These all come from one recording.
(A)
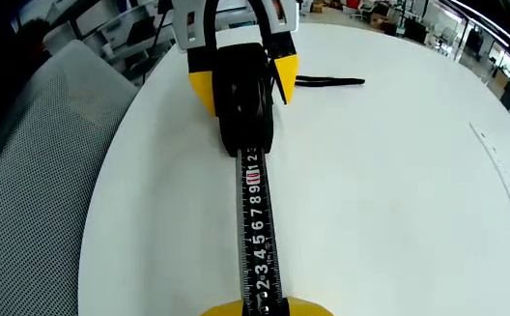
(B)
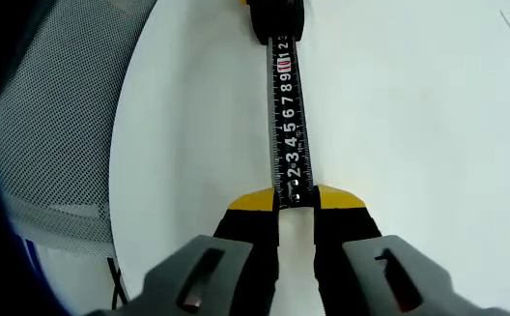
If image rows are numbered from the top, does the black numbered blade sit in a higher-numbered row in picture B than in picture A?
No.
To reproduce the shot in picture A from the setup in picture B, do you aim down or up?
Up.
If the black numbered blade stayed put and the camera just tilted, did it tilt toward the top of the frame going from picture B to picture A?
Yes.
